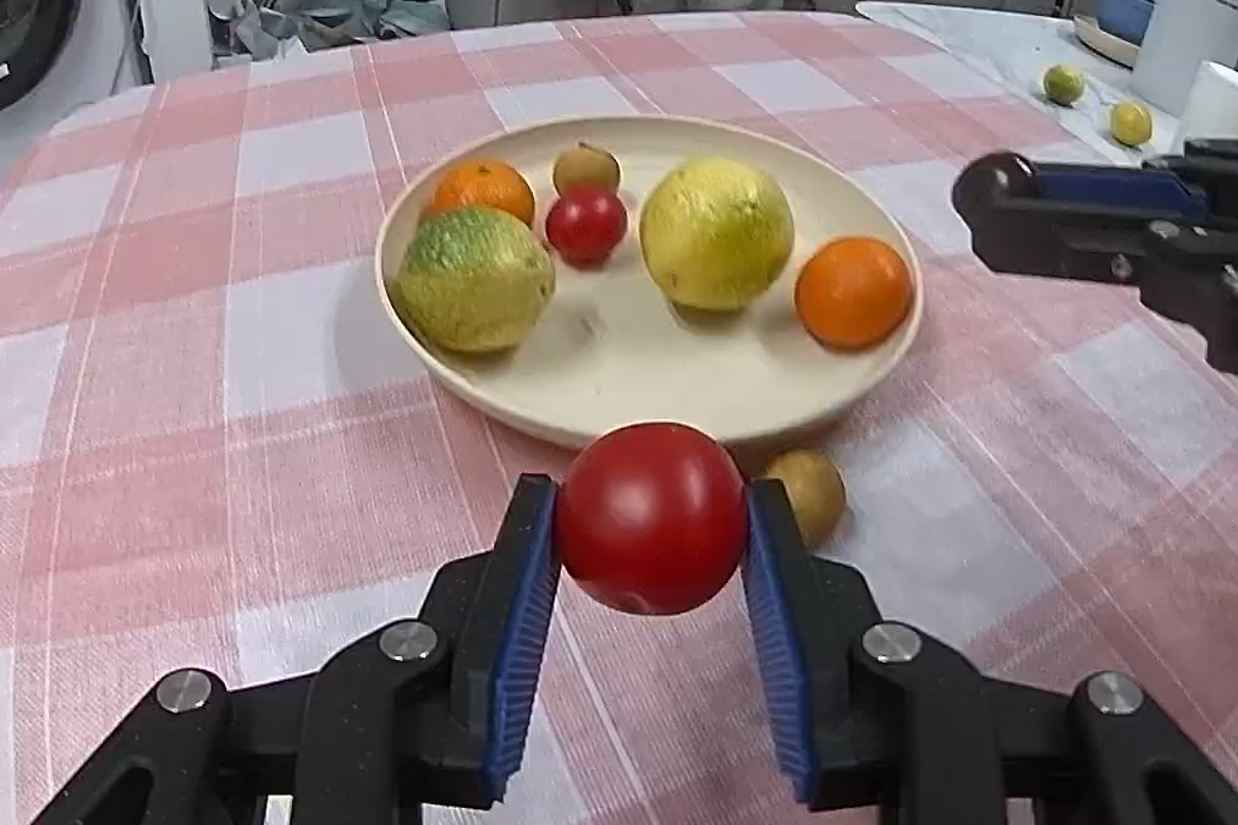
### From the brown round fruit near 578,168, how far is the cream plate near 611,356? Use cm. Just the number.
10

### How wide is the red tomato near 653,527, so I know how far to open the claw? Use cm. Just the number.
3

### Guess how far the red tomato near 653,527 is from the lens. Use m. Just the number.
0.11

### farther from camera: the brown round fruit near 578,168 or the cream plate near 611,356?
brown round fruit

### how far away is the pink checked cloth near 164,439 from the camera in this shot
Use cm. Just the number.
21

